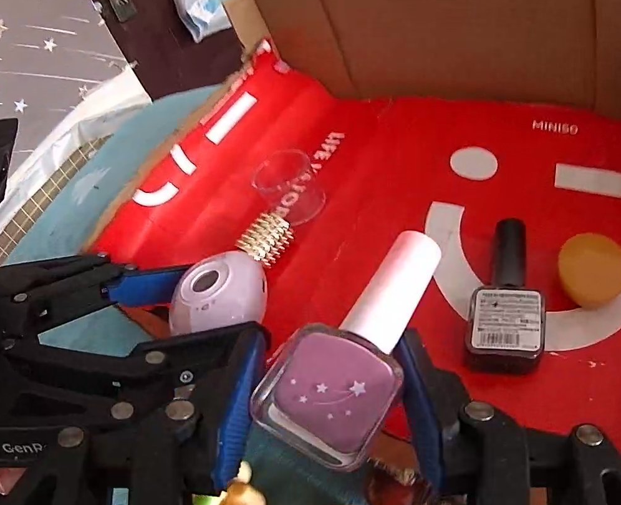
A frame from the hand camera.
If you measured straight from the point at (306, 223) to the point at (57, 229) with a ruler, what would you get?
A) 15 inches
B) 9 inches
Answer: A
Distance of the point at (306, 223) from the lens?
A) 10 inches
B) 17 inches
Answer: A
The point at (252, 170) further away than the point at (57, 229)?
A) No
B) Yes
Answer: A
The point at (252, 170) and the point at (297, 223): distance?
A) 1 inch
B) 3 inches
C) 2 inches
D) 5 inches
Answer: B
